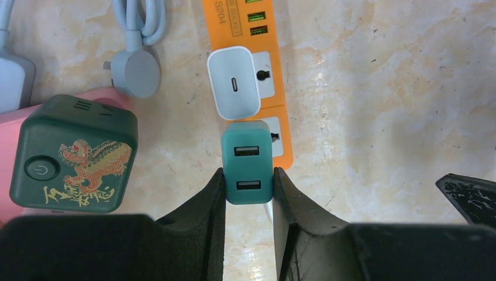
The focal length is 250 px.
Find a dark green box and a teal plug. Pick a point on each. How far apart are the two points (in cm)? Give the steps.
Dark green box: at (78, 146), depth ≈ 13.9 cm
Teal plug: at (247, 140), depth ≈ 12.5 cm
Gap in the image plane ≈ 9.4 cm
Depth gap = 13.9 - 12.5 = 1.4 cm
Total distance = √(gap in the image plane² + depth gap²) = √(9.4² + 1.4²) = 9.5 cm
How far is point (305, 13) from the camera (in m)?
0.21
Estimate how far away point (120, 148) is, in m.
0.15
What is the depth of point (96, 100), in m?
0.19
